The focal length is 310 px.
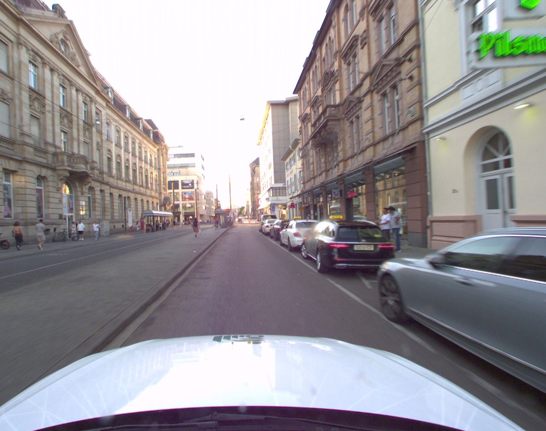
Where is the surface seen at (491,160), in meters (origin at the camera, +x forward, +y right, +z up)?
(10.43, 6.51, 1.66)

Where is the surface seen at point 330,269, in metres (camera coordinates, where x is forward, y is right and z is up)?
(9.55, 1.63, -1.59)

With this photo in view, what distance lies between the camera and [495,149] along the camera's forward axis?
1090 centimetres

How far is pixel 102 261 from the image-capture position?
11469 millimetres

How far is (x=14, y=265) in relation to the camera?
11.0 metres

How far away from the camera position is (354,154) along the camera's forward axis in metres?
19.6

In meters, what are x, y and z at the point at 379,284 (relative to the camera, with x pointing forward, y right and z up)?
(5.32, 1.67, -1.10)

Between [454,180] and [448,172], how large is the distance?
41 centimetres

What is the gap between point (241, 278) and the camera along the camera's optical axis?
805cm

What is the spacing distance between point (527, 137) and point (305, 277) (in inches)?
254

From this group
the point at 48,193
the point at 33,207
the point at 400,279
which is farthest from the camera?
the point at 48,193

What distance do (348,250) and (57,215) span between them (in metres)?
26.7

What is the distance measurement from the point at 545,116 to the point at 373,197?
9.11 meters

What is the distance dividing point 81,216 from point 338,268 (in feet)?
94.6

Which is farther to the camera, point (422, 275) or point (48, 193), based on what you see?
point (48, 193)

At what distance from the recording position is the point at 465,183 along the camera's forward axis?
10.9 m

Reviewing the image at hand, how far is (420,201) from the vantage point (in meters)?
13.0

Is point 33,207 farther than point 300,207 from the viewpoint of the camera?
No

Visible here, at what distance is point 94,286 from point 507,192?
37.1 feet

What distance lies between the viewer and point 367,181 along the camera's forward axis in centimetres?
1767

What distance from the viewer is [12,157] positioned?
19.9 meters

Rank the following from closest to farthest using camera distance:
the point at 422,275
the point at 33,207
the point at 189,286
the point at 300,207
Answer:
the point at 422,275, the point at 189,286, the point at 33,207, the point at 300,207

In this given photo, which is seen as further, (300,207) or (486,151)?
(300,207)
